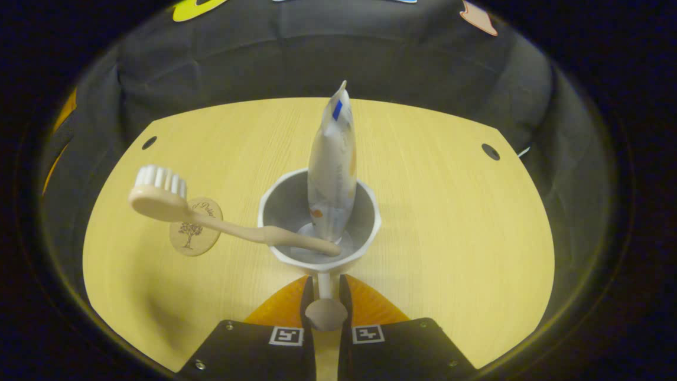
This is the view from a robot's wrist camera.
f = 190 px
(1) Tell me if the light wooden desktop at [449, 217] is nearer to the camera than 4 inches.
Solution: no
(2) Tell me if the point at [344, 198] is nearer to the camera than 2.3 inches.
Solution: no
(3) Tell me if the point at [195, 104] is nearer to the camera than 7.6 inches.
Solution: no
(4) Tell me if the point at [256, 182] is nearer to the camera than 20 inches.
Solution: yes
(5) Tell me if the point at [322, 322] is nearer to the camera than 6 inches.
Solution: yes
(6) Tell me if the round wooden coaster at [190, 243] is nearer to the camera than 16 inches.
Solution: yes
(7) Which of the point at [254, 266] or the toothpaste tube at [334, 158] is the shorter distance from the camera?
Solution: toothpaste tube at [334, 158]
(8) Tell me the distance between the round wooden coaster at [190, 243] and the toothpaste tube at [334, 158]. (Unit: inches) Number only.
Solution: 8.6
